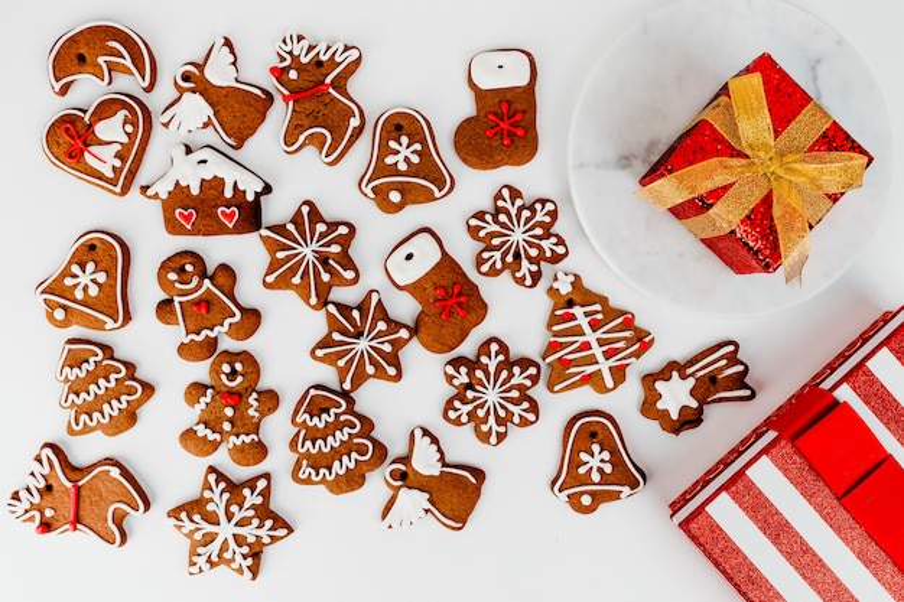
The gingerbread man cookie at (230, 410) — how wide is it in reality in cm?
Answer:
5.1 centimetres
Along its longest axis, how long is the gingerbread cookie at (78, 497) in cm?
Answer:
7.8 centimetres
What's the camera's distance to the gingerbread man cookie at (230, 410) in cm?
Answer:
62.9 centimetres
